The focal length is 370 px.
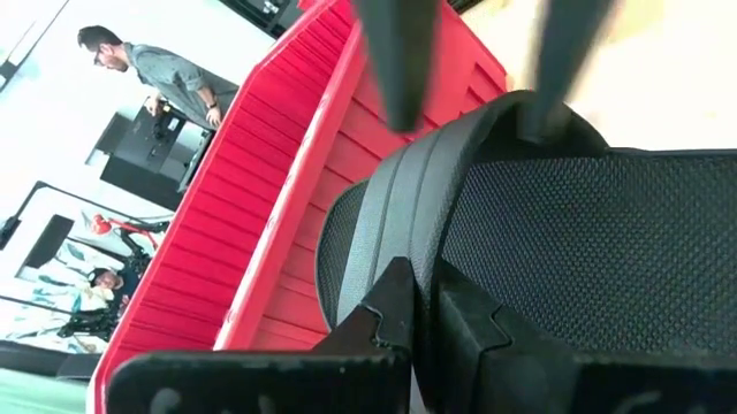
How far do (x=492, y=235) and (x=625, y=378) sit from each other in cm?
10.6

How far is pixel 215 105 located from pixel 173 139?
3.768 ft

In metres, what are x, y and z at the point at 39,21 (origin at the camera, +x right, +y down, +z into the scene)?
(-2.875, -1.646, 3.197)

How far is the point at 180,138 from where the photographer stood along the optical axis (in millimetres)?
3422

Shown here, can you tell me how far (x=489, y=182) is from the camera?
0.142m

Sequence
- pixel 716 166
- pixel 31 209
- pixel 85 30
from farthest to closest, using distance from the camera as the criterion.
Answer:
pixel 31 209 → pixel 85 30 → pixel 716 166

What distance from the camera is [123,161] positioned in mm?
3371

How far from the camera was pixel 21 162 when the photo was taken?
3193 mm

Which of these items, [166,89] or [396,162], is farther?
[166,89]

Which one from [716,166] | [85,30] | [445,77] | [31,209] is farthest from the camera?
[31,209]

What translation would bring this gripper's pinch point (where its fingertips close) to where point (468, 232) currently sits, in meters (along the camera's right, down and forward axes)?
(0.026, -0.011, 0.033)

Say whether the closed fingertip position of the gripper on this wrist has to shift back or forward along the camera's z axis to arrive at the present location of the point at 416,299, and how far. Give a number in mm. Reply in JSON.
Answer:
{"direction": "back", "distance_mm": 24}

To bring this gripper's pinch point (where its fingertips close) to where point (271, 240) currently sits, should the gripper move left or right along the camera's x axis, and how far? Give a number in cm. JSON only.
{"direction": "left", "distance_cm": 7.8}

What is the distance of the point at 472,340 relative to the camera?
0.199 ft

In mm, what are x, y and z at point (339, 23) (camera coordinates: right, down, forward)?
(-41, -235, 463)

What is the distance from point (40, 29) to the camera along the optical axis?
3.201 m

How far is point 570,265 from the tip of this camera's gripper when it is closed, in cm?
5.8

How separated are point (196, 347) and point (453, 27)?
599 mm

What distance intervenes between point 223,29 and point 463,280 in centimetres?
565.9

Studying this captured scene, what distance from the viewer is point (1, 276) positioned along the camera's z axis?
3.192 m

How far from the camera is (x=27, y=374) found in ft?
12.690

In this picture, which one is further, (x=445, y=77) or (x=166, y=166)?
(x=166, y=166)

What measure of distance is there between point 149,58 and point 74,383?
387.5 centimetres

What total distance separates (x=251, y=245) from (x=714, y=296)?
2.114 feet

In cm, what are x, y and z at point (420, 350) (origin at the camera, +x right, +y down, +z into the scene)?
(1.1, 3.2, 8.4)

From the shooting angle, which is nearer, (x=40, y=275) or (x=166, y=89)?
(x=166, y=89)

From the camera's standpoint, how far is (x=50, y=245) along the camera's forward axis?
3307 millimetres
